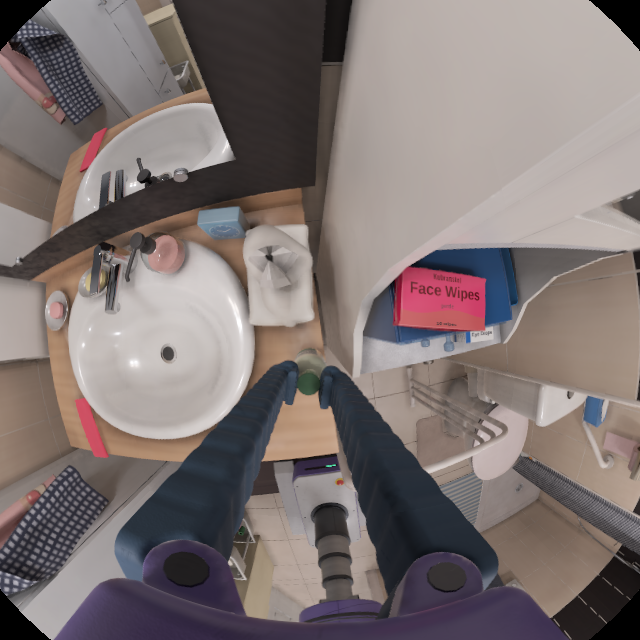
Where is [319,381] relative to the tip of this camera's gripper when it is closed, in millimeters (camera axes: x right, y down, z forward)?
(13, -4, -3)

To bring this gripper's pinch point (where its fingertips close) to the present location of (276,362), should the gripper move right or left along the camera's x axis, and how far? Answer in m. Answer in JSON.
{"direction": "left", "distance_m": 0.069}

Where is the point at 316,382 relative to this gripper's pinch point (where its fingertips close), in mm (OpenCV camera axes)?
(9, -3, -3)

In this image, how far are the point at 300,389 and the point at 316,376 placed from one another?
25 mm

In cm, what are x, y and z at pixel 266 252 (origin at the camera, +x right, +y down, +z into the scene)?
(-7.2, -9.0, 32.5)

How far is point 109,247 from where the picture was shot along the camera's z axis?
347mm

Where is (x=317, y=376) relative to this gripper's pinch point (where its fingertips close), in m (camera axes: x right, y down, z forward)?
(0.011, -0.010, -0.002)

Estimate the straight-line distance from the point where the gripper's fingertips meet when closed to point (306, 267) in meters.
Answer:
0.201

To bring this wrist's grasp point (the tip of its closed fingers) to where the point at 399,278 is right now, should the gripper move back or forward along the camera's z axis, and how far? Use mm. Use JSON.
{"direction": "back", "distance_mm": 34}

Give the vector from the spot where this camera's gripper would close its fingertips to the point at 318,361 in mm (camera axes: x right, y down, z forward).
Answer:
(11, -19, 49)

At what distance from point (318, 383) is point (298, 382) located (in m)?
0.024

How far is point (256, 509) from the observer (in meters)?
1.254

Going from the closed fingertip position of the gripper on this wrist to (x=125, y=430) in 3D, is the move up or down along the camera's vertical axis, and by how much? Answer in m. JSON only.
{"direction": "down", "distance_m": 0.185}

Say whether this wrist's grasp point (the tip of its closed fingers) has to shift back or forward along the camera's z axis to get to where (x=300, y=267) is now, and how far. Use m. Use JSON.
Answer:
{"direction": "forward", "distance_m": 0.111}

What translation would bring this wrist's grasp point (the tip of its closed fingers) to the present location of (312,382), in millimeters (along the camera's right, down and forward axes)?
(5, -3, -3)

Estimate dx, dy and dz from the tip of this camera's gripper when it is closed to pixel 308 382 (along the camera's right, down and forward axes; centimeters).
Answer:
(0.0, -0.3, -0.3)

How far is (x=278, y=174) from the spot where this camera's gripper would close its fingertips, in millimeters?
319

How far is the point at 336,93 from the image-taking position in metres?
0.211

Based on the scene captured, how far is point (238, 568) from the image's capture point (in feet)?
2.592

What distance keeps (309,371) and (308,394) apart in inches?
1.09
